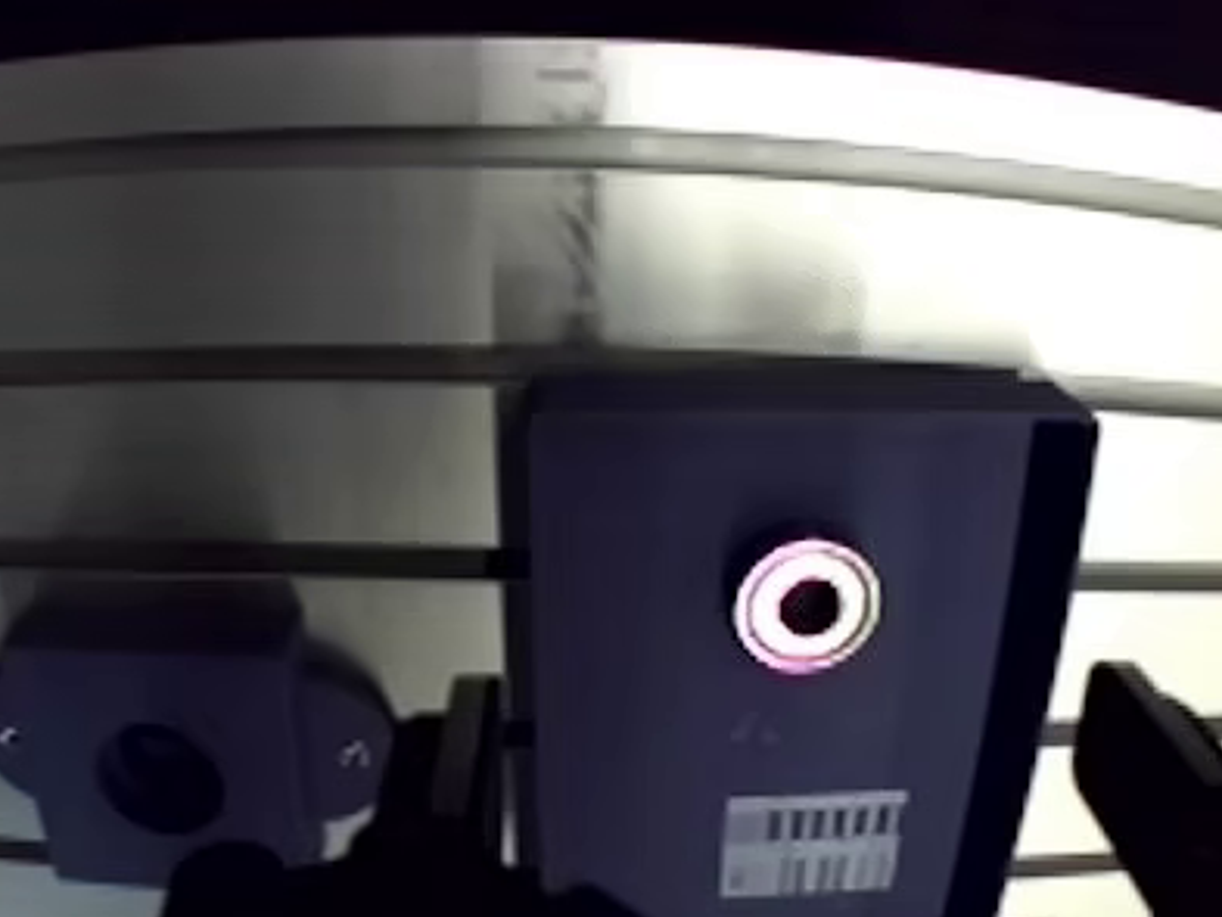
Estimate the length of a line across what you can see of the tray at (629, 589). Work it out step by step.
Real size: about 13.6 cm
Edge pixels: (508, 665), (1052, 665)
Size in the image = 1052 - 508 = 544 px
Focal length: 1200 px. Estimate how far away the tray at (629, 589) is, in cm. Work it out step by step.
Distance = focal length * real size / size in the image = 1200 * 13.6 / 544 = 30.0 cm
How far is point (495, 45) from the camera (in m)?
0.235
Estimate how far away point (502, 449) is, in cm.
27.6
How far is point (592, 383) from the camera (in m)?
0.259
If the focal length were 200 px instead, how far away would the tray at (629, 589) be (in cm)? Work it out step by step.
Distance = focal length * real size / size in the image = 200 * 13.6 / 544 = 5.0 cm
